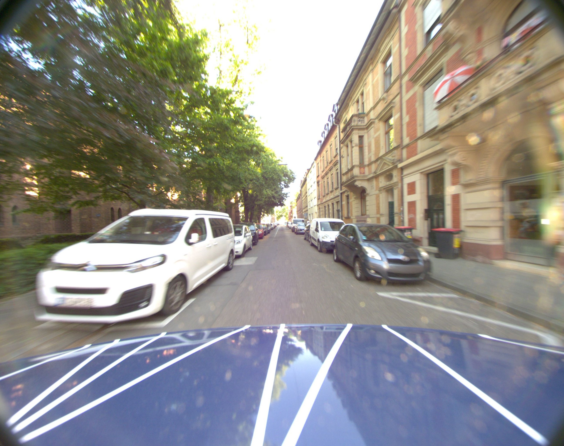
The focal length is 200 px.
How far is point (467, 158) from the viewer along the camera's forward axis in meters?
6.13

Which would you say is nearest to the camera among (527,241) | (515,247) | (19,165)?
(19,165)

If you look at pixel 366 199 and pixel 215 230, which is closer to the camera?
pixel 215 230

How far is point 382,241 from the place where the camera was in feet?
22.2

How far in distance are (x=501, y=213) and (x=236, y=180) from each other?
1082 centimetres

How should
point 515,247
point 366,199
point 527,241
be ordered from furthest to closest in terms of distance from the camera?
point 366,199
point 527,241
point 515,247

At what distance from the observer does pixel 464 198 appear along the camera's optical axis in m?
6.69

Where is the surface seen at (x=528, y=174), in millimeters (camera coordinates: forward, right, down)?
(7039, 8713, -1807)

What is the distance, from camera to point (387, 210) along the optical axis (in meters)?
12.1

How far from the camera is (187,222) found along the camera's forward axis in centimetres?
439

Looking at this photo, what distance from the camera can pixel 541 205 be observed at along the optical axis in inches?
191

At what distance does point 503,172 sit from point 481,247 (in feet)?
10.7

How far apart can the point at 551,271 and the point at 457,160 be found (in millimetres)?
3579

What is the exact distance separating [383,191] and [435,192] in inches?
109

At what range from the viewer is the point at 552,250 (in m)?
4.72

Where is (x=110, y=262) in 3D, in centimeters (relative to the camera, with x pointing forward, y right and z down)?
(305, -265, 58)

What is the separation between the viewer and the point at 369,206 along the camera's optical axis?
14.0 metres

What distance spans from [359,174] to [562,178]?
32.6 ft

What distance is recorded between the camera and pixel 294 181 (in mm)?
38671

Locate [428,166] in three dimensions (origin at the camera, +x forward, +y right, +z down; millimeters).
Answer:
(8247, 6078, -2444)

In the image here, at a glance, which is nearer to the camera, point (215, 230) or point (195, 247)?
point (195, 247)

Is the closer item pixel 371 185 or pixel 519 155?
pixel 519 155

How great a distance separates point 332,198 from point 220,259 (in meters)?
20.1
